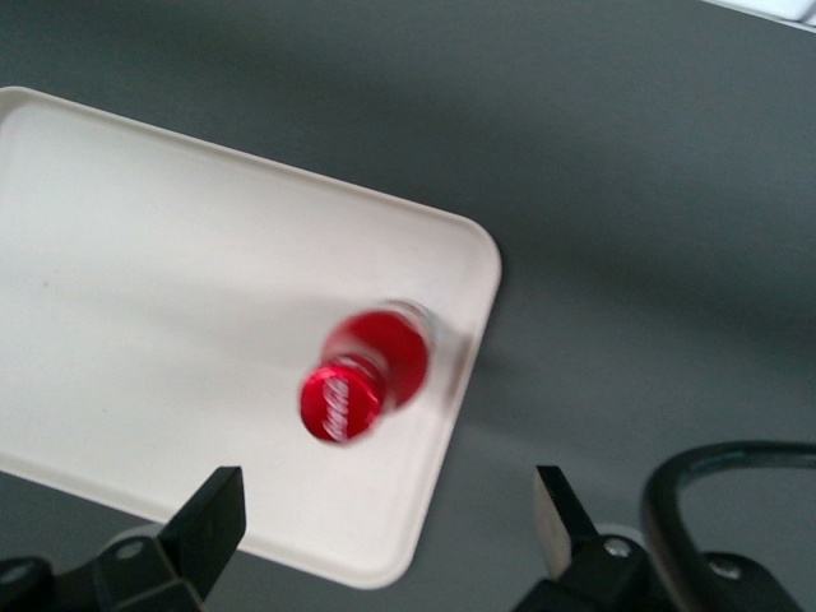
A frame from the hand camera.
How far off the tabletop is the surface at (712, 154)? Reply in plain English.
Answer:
Measured up from the tabletop, the surface at (712, 154) is at 0 millimeters.
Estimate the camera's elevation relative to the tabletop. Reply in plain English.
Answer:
The camera is 349 millimeters above the tabletop.
